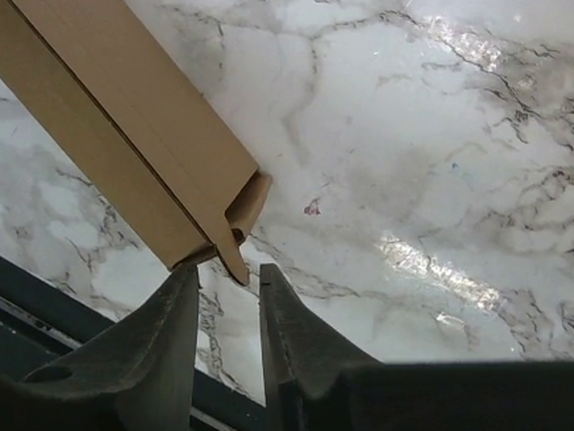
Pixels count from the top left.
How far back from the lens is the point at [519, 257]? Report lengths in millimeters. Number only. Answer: 240
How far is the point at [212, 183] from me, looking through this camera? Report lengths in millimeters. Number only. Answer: 178
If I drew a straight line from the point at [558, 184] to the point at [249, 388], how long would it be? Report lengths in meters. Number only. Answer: 0.177
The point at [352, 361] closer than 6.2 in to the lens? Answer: Yes
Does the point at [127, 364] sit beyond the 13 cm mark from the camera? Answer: No
